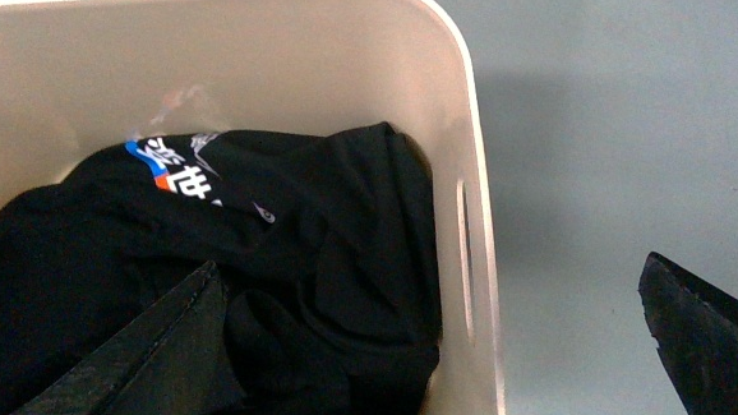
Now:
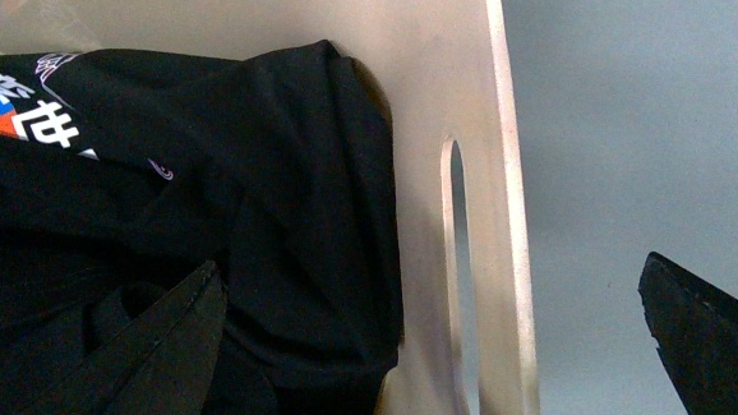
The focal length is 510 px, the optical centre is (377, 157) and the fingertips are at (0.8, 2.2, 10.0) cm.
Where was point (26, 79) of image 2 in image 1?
[183, 151]
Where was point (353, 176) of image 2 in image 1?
[405, 216]
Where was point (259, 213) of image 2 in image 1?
[340, 243]
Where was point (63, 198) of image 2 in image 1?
[201, 233]
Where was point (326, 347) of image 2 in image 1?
[386, 336]
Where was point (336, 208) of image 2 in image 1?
[393, 237]
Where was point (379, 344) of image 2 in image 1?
[424, 331]
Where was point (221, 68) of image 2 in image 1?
[312, 142]
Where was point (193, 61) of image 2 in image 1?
[293, 138]
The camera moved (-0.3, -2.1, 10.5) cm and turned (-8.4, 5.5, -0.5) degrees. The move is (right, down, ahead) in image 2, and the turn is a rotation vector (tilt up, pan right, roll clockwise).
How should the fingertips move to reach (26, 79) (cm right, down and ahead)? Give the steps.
Same point in image 1: (183, 151)
Lens distortion: small
Corrected for the turn = (183, 151) rotated by (8.4, -5.5, 0.5) degrees = (122, 72)
Parallax in x = 122 - 26 = 96 px
Pixels from centre = 122 - 377 = -255 px
Depth = (focal length * move right - pixels from centre * move ahead) / parallax = (510 * (-0.3) - (-255) * 10.5) / 96 = (-153 - (-2677.5)) / 96 = 2524.5 / 96 = 26.3 cm
Right of the camera ~ -18.3 cm
Down from the camera ~ -4.1 cm
Offset = (right, down, depth) - fingertips = (-18.3, -4.1, 26.3) - (0.8, 2.2, 10.0) = (-19.1, -6.3, 16.3) cm
Between the fingers? no
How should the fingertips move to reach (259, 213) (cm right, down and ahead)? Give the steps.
Same point in image 1: (340, 243)
Lens distortion: small
Corrected for the turn = (340, 243) rotated by (8.4, -5.5, 0.5) degrees = (291, 167)
Parallax in y = 167 - 213 = -46 px
Pixels from centre = 167 - 157 = 10 px
Depth = (focal length * move down - pixels from centre * move ahead) / parallax = (510 * (-2.1) - 10 * 10.5) / (-46) = (-1071 - 105) / (-46) = -1176 / (-46) = 25.6 cm
Right of the camera = (x - centre x) * depth / focal length = (259 - 377) * 25.6 / 510 = -5.9 cm
Down from the camera = (y - centre y) * depth / focal length = (213 - 157) * 25.6 / 510 = 2.8 cm
Offset = (right, down, depth) - fingertips = (-5.9, 2.8, 25.6) - (0.8, 2.2, 10.0) = (-6.7, 0.6, 15.6) cm
Between the fingers? no
